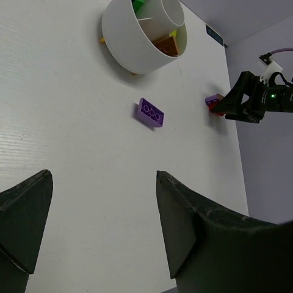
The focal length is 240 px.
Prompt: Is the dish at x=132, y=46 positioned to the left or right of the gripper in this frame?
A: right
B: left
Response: A

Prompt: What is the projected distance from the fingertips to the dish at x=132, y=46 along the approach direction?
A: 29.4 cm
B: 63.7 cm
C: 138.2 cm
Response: A

